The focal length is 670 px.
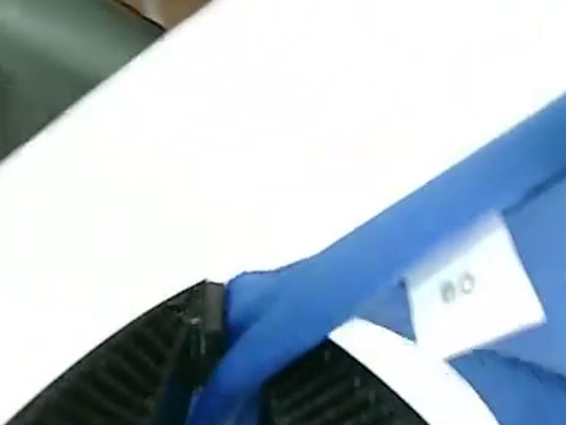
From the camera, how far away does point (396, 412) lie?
0.314 feet

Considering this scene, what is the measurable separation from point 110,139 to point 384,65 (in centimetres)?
22.3

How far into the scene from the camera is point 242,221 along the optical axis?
410 mm

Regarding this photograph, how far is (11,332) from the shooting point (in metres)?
0.500

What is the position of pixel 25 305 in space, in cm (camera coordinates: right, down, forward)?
(-19.4, 7.0, 49.9)

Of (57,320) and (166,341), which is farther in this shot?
(57,320)

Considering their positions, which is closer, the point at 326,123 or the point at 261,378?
the point at 261,378

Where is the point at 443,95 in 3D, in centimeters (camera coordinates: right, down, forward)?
(8.6, -6.3, 36.1)

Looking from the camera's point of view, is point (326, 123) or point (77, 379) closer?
point (77, 379)

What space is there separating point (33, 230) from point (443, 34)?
0.342 metres

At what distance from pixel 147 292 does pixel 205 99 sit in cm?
13.7

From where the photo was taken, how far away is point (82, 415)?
9.4cm

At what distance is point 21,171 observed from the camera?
0.556 metres

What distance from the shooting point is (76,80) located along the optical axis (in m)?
1.200

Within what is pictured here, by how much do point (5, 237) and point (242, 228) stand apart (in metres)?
0.241

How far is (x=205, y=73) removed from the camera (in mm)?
468

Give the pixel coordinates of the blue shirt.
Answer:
(274, 313)

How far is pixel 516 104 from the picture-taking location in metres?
0.337
